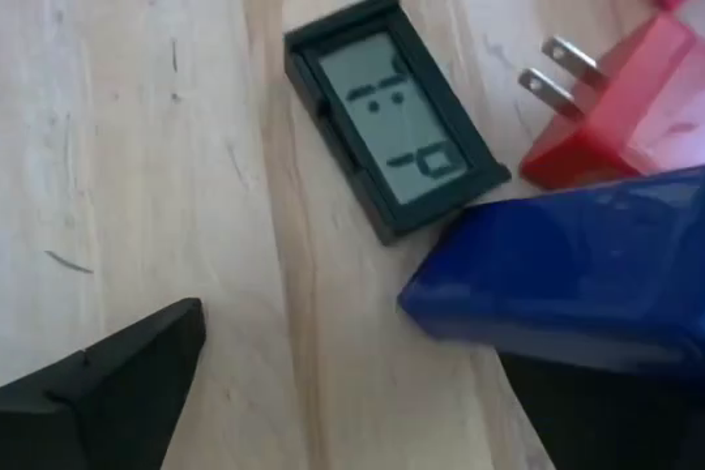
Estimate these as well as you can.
The gripper should back off from the dark blue block at [564, 273]; which way should it move sideways? left
If the dark blue block at [564, 273] is your reference, is the small dark display up or down in this image? up
What depth direction, closer to the camera or farther from it, takes the dark blue block at [564, 273] to the small dark display? farther
Do the gripper's fingertips sit within 200 mm of the red plug block at [636, 106], measured in a straight line? (yes/no) yes
Find the small dark display in the image. Is the red plug block at [636, 106] to the right or left of it? right
